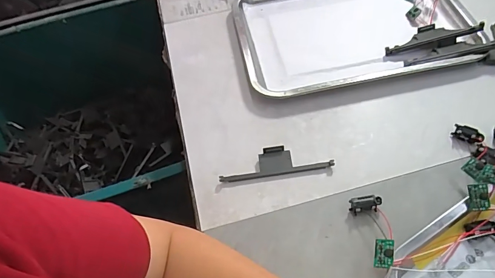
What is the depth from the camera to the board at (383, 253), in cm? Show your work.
Edge pixels: (383, 238), (383, 268)
True size across the view ≈ 2.9 cm
Apparent size = 268 - 238 = 30 px
Focal length ≈ 370 px
Distance from the camera = focal length * true size / apparent size = 370 * 2.9 / 30 = 35.8 cm
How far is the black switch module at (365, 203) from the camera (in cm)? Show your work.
Edge pixels: (349, 208), (382, 202)
True size across the view ≈ 3.8 cm
Apparent size = sqrt((382 - 349)^2 + (208 - 202)^2) = 34 px
Distance from the camera = focal length * true size / apparent size = 370 * 3.8 / 34 = 41.4 cm
